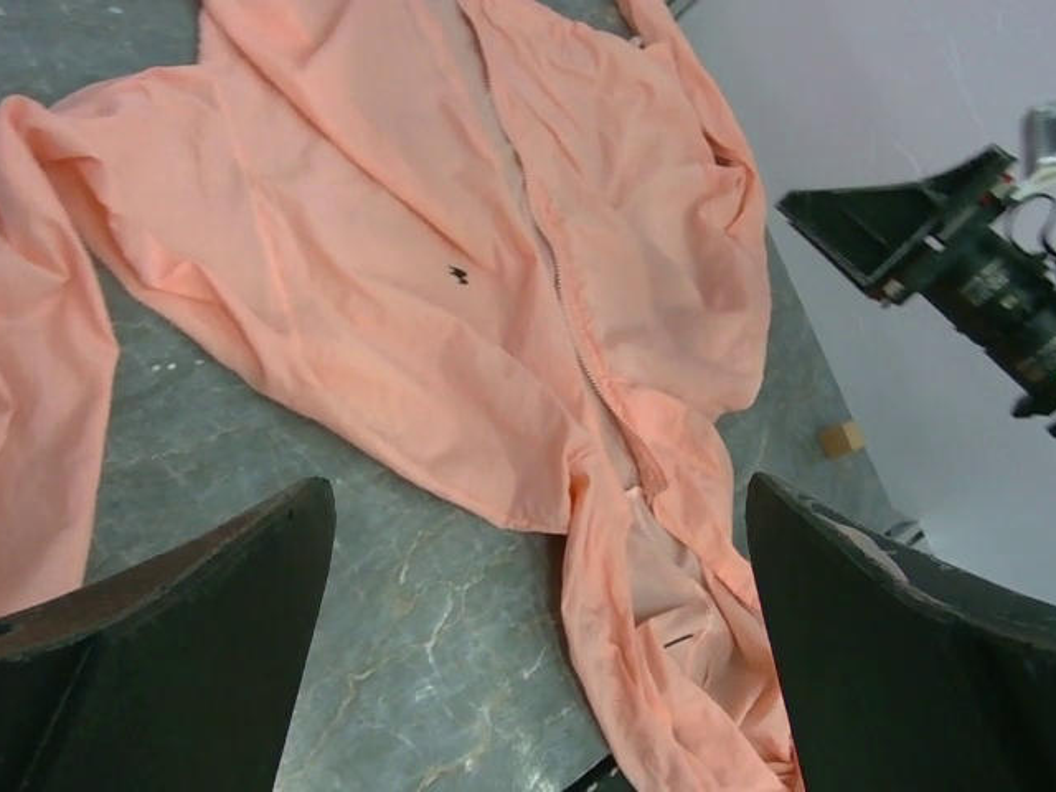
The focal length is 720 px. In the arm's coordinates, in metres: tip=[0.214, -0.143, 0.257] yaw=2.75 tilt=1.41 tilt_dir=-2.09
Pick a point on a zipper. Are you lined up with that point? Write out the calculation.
Zipper: at (649, 466)
Spot straight below the gripper: (219, 637)
Offset right in the image ≈ 0.282 m
Offset up in the image ≈ 0.151 m
Image right, in the arm's axes = (cos(yaw), sin(yaw)) = (cos(2.75), sin(2.75)) = (-0.924, 0.382)
Image up, in the arm's axes = (-sin(yaw), cos(yaw)) = (-0.382, -0.924)
Move = offset right * image right + offset up * image up = 0.282 * (-0.924, 0.382) + 0.151 * (-0.382, -0.924) = (-0.318, -0.032) m
Target = tip + move = (0.214, -0.143) + (-0.318, -0.032) = (-0.104, -0.175) m
Length of the move = sqrt((-0.318)^2 + (-0.032)^2) = 0.320 m
Lined up (within 0.02 m)? 0.320 >= 0.02, so no
